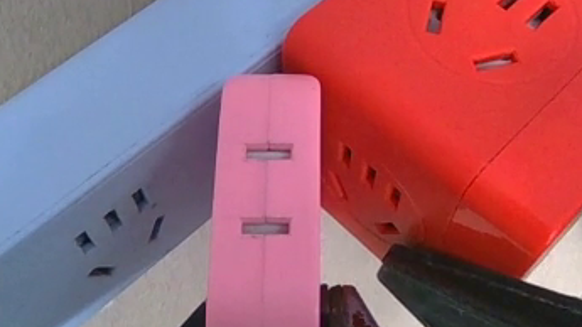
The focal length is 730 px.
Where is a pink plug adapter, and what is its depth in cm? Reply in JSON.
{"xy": [262, 305], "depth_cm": 10.3}
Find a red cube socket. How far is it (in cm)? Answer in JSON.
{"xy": [505, 61], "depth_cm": 12.7}
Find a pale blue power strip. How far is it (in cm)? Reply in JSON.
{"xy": [43, 208], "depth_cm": 11.8}
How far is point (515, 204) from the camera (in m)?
0.12
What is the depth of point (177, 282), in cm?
19.2
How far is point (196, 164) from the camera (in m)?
0.14
